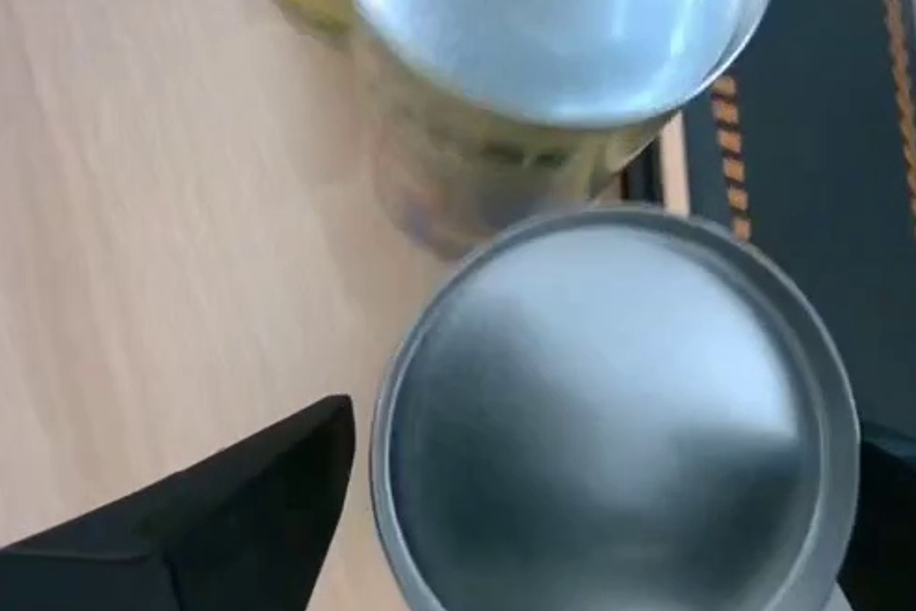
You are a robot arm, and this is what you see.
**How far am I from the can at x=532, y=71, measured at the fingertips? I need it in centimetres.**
roughly 5.9 cm

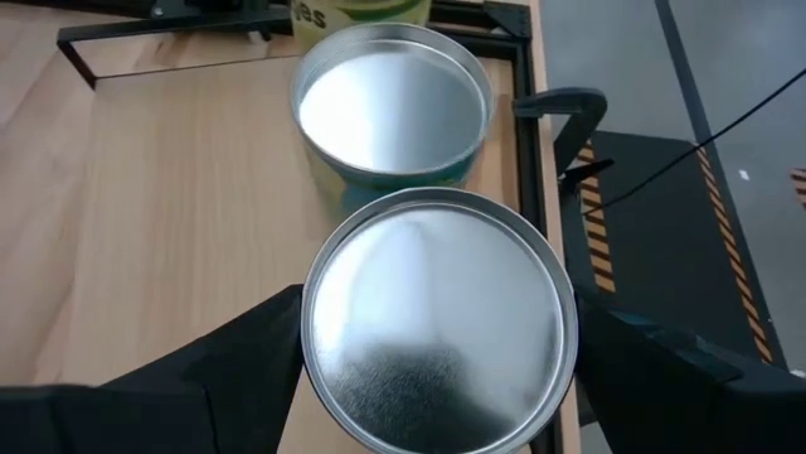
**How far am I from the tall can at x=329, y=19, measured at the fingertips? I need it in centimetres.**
roughly 12.3 cm

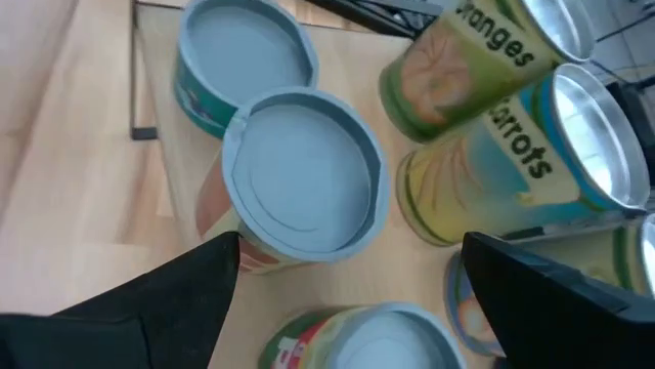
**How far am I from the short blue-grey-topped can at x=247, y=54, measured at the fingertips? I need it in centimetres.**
roughly 9.8 cm

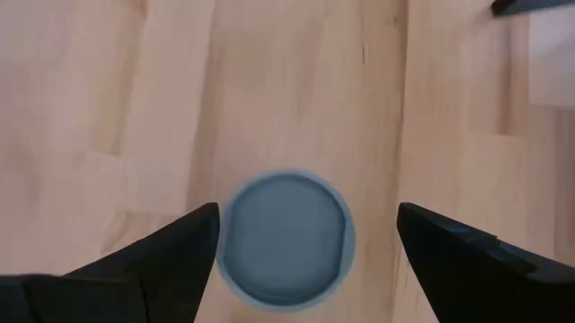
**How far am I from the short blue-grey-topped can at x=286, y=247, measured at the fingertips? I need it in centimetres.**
roughly 3.6 cm

